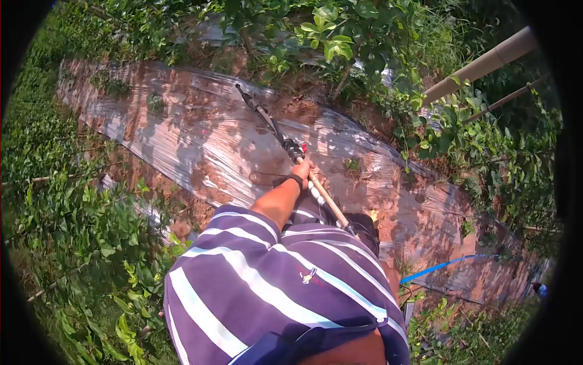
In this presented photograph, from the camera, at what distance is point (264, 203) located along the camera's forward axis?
0.421m

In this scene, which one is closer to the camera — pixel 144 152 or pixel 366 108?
pixel 366 108

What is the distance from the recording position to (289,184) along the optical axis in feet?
1.786

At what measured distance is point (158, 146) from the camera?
4.532ft

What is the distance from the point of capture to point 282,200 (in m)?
0.447

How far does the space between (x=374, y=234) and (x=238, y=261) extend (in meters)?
0.736

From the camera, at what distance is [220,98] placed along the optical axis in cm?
140.1

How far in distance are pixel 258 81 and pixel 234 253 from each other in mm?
1387

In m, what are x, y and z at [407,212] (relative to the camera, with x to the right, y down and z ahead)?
(0.964, 0.285, 1.213)

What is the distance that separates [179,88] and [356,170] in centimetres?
166.4

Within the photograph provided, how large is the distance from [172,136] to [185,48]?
956mm

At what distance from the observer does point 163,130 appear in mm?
1405

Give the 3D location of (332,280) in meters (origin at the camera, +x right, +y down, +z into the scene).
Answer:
(0.060, 0.128, 0.200)

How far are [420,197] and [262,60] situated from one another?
165.3cm

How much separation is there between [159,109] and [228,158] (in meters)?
0.939

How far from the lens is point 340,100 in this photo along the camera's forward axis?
1.237 meters

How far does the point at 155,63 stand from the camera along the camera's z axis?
138.3cm

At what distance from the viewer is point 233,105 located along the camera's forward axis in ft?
4.548

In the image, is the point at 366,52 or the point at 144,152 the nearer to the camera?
the point at 366,52

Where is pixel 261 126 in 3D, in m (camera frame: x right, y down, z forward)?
(-0.163, -0.357, 1.321)

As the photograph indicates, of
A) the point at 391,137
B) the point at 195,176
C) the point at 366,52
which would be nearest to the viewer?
the point at 366,52

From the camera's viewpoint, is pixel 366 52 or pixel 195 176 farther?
pixel 195 176

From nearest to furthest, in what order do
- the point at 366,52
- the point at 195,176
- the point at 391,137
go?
1. the point at 366,52
2. the point at 391,137
3. the point at 195,176
